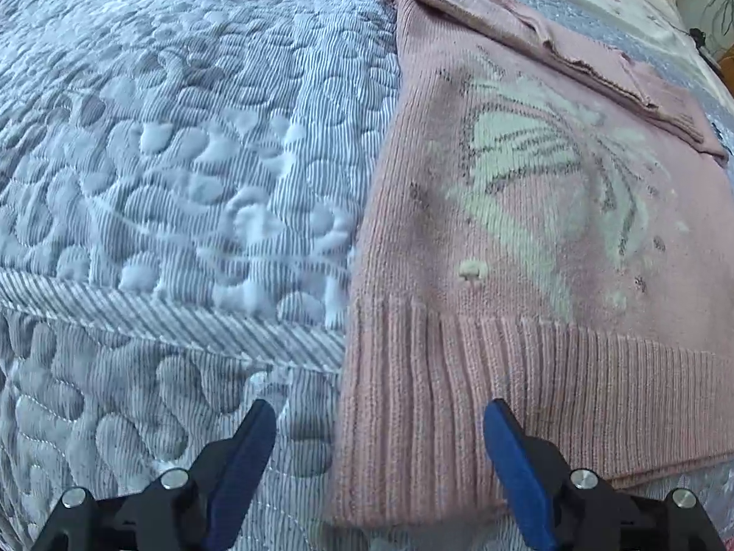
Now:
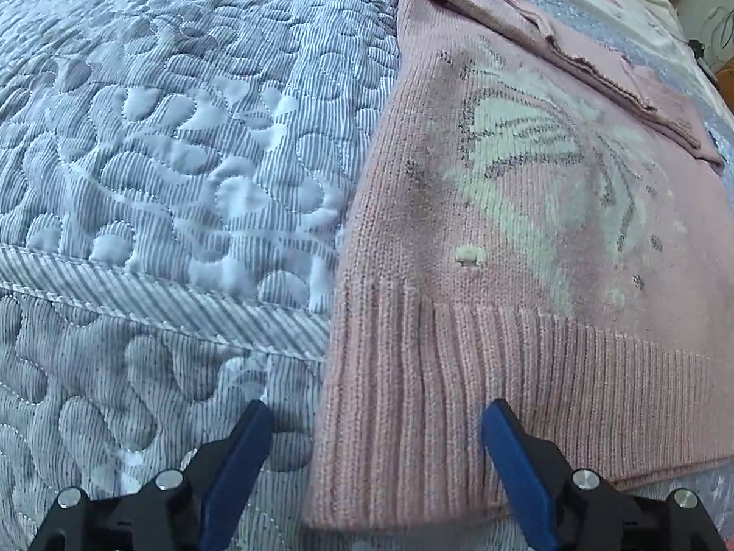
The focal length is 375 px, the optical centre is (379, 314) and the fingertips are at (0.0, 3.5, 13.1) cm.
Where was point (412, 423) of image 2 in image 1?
[422, 428]
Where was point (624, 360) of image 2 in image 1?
[627, 361]
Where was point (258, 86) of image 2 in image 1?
[266, 115]
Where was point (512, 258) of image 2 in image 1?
[513, 270]
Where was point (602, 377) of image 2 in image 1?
[605, 378]
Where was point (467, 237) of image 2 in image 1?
[470, 252]
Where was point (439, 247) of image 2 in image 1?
[443, 263]
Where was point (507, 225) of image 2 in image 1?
[507, 239]
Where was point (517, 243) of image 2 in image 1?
[517, 255]
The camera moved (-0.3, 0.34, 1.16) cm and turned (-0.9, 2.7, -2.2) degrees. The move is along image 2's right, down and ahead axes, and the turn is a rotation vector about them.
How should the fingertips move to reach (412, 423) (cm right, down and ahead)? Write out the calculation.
In image 1: (422, 428)
Lens distortion: small
Without the rotation = (422, 428) rotated by (0.9, -2.7, 2.2) degrees = (400, 422)
Shift in x = 400 - 412 = -12 px
Pixels from centre = 400 - 379 = 21 px
Depth = (focal length * move right - pixels from centre * move ahead) / shift = (375 * (-0.3) - 21 * 1.16) / (-12) = (-112.5 - 24.36) / (-12) = -136.86 / (-12) = 11.4 cm
Right of the camera = (x - centre x) * depth / focal length = (412 - 379) * 11.4 / 375 = 1.0 cm
Down from the camera = (y - centre y) * depth / focal length = (423 - 314) * 11.4 / 375 = 3.3 cm
From the fingertips = (right, down, depth) - fingertips = (1.0, 3.3, 11.4) - (0.0, 3.5, 13.1) = (1.0, -0.2, -1.7) cm
If I closed now, would that point be between the fingertips? yes
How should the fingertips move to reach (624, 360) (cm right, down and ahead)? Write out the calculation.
In image 1: (627, 361)
Lens distortion: large, but it has little effect on this depth
Without the rotation = (627, 361) rotated by (0.9, -2.7, 2.2) degrees = (600, 363)
Shift in x = 600 - 624 = -24 px
Pixels from centre = 600 - 379 = 221 px
Depth = (focal length * move right - pixels from centre * move ahead) / shift = (375 * (-0.3) - 221 * 1.16) / (-24) = (-112.5 - 256.36) / (-24) = -368.86 / (-24) = 15.4 cm
Right of the camera ≈ 12.0 cm
Down from the camera ≈ 2.2 cm
From the fingertips = (right, down, depth) - fingertips = (12.0, 2.2, 15.4) - (0.0, 3.5, 13.1) = (12.0, -1.3, 2.3) cm
If I closed now, would that point be between the fingertips? no
